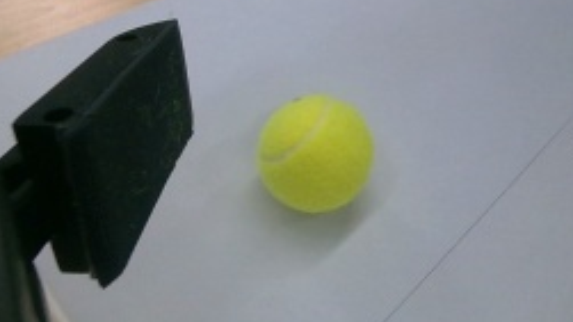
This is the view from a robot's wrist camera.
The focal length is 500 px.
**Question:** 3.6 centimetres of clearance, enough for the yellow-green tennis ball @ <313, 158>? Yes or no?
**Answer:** no

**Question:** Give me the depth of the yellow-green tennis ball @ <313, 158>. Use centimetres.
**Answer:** It's 25.7 centimetres away.

